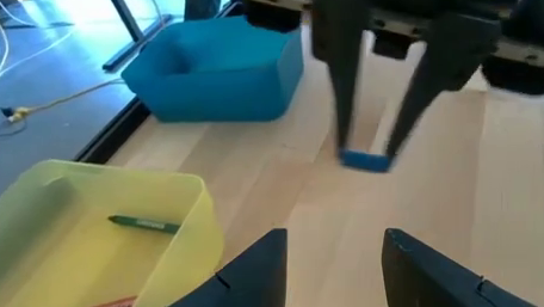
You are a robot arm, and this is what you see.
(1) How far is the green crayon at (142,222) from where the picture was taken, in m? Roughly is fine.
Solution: Around 0.4m.
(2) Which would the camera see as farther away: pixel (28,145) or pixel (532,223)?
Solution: Pixel (28,145).
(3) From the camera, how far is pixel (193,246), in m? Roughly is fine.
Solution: Around 0.3m.
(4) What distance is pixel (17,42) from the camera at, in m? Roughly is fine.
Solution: Around 3.9m.
